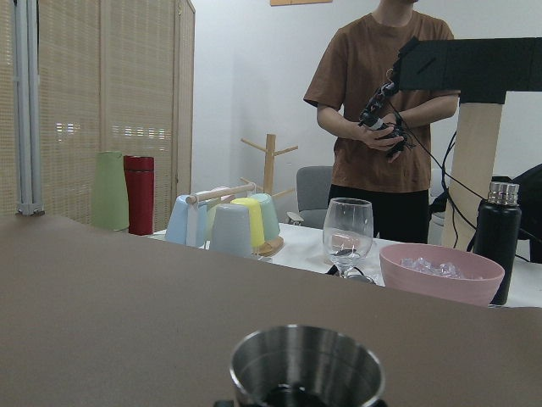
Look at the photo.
Operator: What is the distance between the camera and pixel [59, 266]?
Robot: It's 505 millimeters away.
Operator: Can you tell how far pixel [474, 290] is from the camera?
Robot: Depth: 582 millimeters.
Operator: Which one is closer up, pixel [372, 138] or pixel [513, 309]?
Robot: It looks like pixel [513, 309] is nearer.
Operator: Compare the depth of pixel [148, 98] and pixel [149, 201]. Which is farther?
Robot: Pixel [148, 98].
Operator: Estimate the camera's range to pixel [158, 140].
Robot: Depth: 1835 millimeters.
Operator: Estimate how far pixel [158, 140] lies from pixel [148, 98] in the physical scene.
Robot: Somewhere around 195 millimeters.
Operator: What is the true 3D distance from pixel [372, 138] to pixel [513, 309]?
Robot: That's roughly 902 millimeters.
